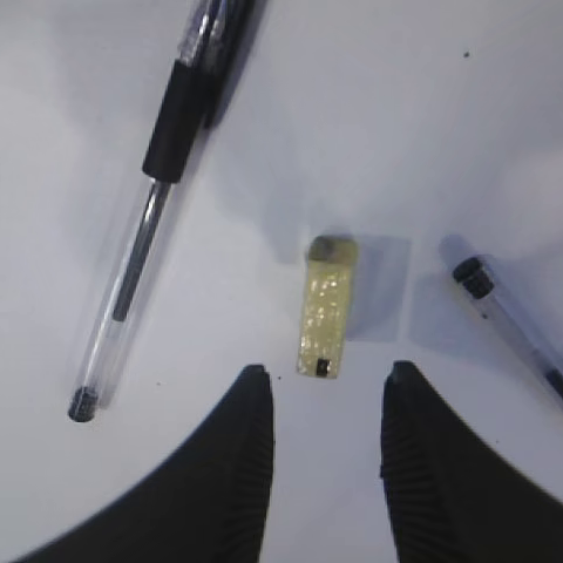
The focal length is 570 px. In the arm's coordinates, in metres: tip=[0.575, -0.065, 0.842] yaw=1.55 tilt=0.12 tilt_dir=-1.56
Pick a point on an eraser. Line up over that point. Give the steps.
Eraser: pixel (327, 305)
Where the gripper would land: (334, 318)
Gap right in the picture ≈ -0.002 m
Gap up in the picture ≈ 0.003 m
Picture right, in the arm's axes = (cos(yaw), sin(yaw)) = (cos(1.55), sin(1.55)) = (0.021, 1.000)
Picture up, in the arm's axes = (-sin(yaw), cos(yaw)) = (-1.000, 0.021)
Move = gap right · picture right + gap up · picture up = -0.002 · (0.021, 1.000) + 0.003 · (-1.000, 0.021) = (-0.003, -0.002) m
Goal = tip + move = (0.575, -0.065) + (-0.003, -0.002) = (0.572, -0.067) m
Length of the move = √((-0.003)² + (-0.002)²) = 0.004 m
Lined up already (within 0.02 m)? 0.004 < 0.02, so yes
